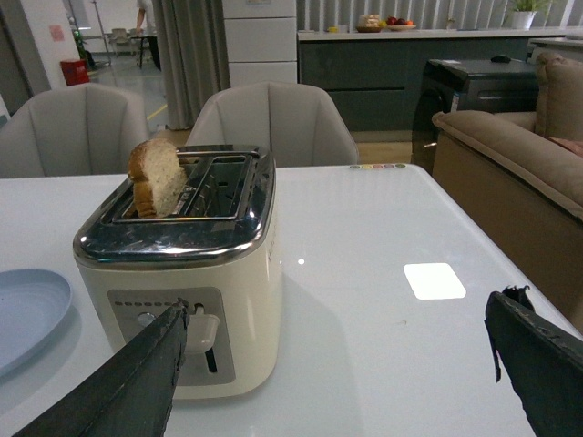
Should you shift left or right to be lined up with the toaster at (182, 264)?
left
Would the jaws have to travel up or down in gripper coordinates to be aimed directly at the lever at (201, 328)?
down
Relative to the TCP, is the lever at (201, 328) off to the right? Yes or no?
no
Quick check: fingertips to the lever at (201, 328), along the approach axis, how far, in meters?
0.109 meters
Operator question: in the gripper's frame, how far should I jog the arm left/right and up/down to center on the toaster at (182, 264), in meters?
0.084 meters left and 0.081 meters down
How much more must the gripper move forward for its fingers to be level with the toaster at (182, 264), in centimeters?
12.7 centimeters
